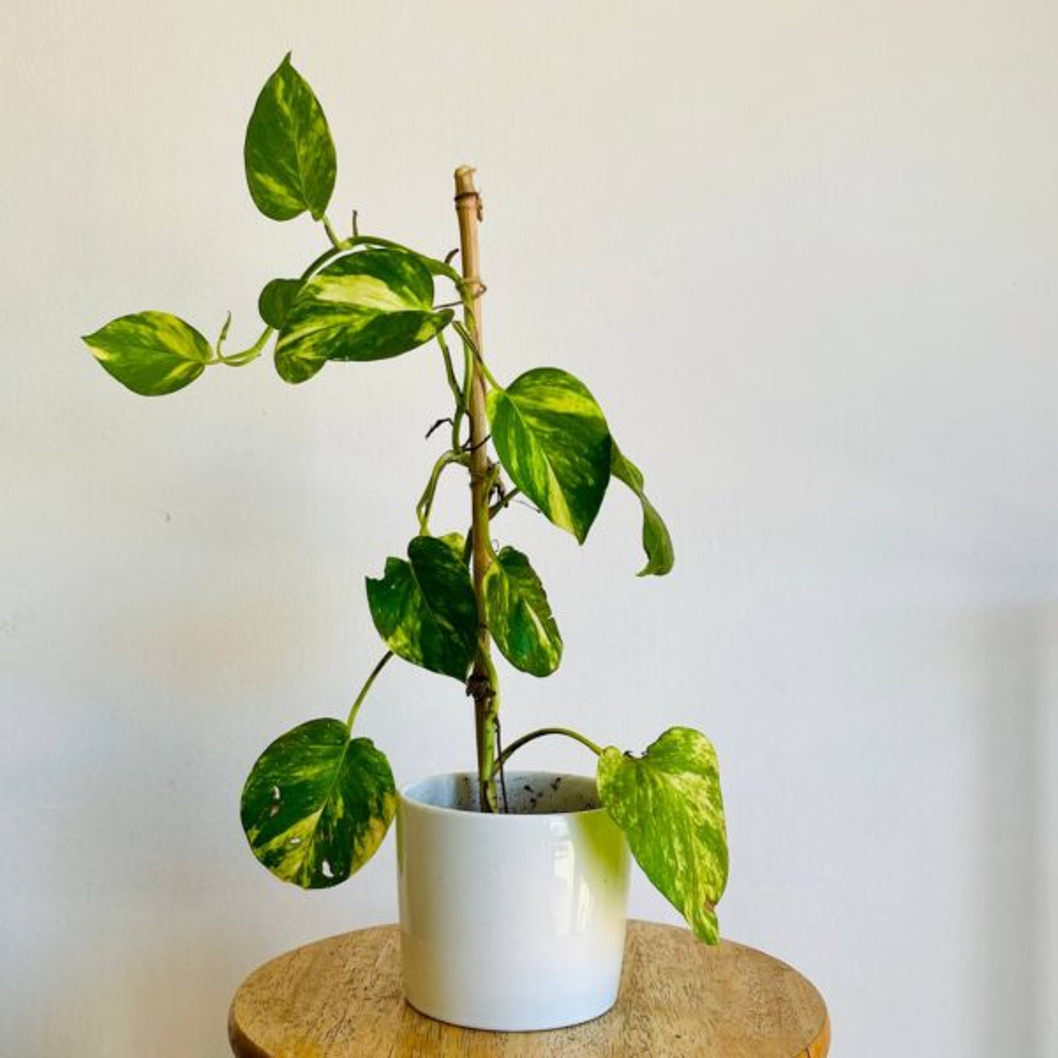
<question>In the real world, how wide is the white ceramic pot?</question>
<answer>5.0 in</answer>
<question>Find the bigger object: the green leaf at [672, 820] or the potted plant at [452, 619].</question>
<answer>The potted plant</answer>
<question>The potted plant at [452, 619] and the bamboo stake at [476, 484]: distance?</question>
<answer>3.8 in</answer>
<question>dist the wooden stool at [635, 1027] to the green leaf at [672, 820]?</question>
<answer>5.2 in</answer>
